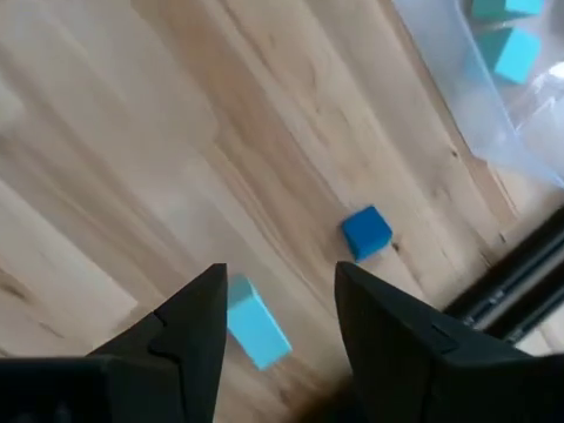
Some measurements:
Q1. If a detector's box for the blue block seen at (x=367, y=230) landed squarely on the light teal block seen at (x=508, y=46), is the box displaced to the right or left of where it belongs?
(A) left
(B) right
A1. B

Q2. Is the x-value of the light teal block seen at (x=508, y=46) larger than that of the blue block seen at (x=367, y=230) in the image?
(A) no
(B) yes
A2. B

